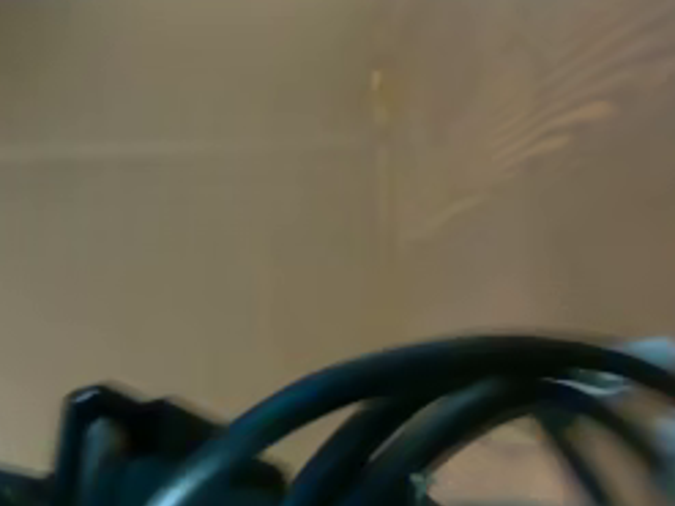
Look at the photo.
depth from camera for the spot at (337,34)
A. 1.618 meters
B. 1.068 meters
B. 1.068 meters

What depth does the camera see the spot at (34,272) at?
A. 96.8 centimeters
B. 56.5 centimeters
A. 96.8 centimeters

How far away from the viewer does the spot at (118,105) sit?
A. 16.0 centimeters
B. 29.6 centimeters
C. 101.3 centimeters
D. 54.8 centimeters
C. 101.3 centimeters

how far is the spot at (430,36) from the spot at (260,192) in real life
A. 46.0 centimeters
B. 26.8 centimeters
B. 26.8 centimeters

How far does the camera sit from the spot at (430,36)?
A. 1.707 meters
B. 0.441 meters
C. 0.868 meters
C. 0.868 meters

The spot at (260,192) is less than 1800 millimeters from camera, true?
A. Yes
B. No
A. Yes

